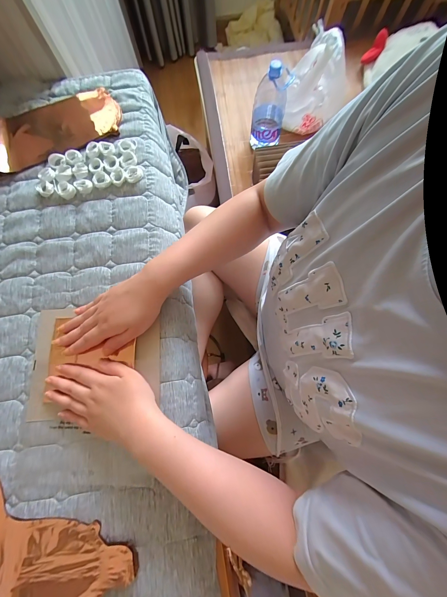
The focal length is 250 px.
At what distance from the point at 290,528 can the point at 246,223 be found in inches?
15.69

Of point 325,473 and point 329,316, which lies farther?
point 325,473

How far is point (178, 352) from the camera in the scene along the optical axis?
39.6 centimetres

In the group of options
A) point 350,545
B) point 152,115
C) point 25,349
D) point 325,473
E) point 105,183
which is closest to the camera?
point 350,545

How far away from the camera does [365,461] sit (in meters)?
0.242

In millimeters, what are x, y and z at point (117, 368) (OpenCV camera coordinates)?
(-151, 99, 359)

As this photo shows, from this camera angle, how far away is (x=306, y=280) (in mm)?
303

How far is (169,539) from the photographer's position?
330 millimetres

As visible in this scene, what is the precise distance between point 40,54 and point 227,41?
6.638 ft

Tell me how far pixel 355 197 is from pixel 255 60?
1.220 metres

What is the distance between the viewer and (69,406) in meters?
0.360

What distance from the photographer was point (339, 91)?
32.47 inches

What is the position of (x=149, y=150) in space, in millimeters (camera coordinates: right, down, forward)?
(-141, -284, 485)

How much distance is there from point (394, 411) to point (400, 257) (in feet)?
0.422

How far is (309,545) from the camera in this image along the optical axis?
0.846ft

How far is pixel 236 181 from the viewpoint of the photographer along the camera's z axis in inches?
33.90

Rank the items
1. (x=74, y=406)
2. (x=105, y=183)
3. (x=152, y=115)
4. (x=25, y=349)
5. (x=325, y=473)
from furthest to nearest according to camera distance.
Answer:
1. (x=325, y=473)
2. (x=152, y=115)
3. (x=105, y=183)
4. (x=25, y=349)
5. (x=74, y=406)

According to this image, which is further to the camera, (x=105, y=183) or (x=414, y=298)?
(x=105, y=183)

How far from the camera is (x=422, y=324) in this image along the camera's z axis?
19.3 cm

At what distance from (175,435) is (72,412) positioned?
0.522ft

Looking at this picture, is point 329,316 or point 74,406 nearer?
point 329,316

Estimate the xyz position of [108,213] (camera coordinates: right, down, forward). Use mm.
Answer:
(-202, -149, 443)

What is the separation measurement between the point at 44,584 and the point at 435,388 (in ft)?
1.608
